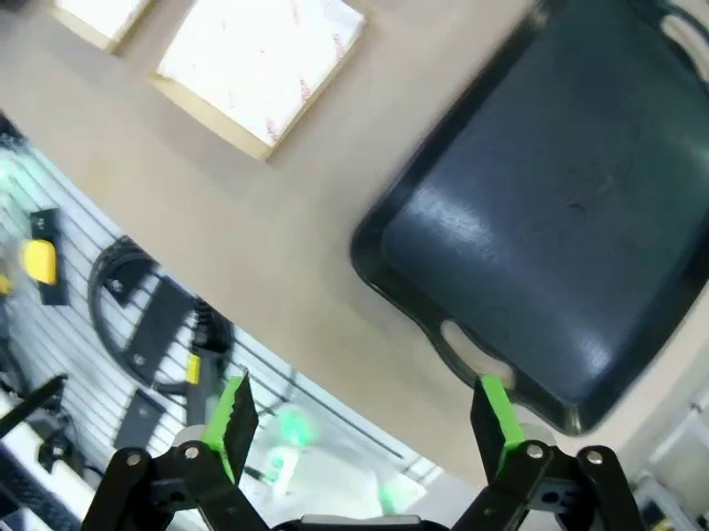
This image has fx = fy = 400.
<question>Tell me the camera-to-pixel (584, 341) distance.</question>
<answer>Looks like 321 millimeters.</answer>
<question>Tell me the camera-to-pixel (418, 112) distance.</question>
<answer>Looks like 295 millimeters.</answer>
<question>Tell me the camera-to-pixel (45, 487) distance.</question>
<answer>Looks like 532 millimeters.</answer>
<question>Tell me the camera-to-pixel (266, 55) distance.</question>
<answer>Looks like 290 millimeters.</answer>
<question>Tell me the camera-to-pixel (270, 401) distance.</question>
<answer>Looks like 513 millimeters.</answer>
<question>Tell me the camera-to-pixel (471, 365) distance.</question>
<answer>Looks like 319 millimeters.</answer>
